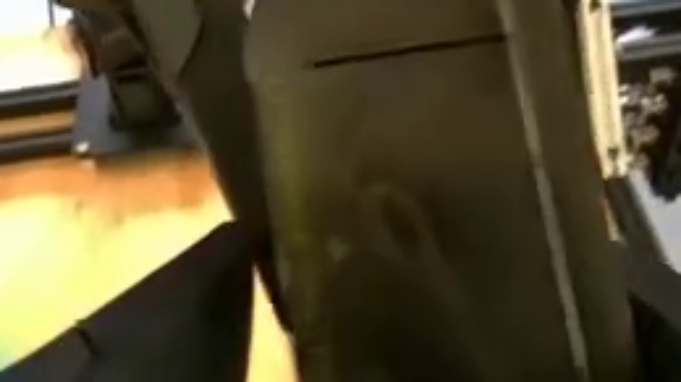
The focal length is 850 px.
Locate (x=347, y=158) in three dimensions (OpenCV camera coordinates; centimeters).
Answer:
(0.1, -0.3, 8.1)

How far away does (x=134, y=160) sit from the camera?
727 mm

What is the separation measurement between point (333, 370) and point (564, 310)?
22 millimetres

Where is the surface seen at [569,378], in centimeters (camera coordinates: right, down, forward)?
(2.1, 1.7, 7.9)

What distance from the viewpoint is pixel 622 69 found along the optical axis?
29.39 inches

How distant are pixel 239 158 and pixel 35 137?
67.4 centimetres

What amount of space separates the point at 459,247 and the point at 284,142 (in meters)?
0.019

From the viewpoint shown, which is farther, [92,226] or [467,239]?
[92,226]

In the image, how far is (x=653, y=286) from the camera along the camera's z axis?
0.088 metres

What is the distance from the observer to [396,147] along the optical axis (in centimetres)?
8.1

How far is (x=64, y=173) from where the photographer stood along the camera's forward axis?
0.723m

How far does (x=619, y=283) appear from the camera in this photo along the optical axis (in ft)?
0.278

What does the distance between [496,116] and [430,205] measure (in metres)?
0.011

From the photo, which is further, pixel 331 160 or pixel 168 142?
pixel 168 142

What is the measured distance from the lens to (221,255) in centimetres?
9.5

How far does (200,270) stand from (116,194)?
0.639 metres

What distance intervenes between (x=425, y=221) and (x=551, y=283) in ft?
0.042

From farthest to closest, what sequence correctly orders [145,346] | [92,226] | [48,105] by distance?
[48,105] > [92,226] > [145,346]

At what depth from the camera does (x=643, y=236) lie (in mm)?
643

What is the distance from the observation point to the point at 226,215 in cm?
68.3

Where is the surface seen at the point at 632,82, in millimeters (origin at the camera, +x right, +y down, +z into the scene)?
(261, -98, 759)

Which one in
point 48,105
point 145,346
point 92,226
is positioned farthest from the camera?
point 48,105
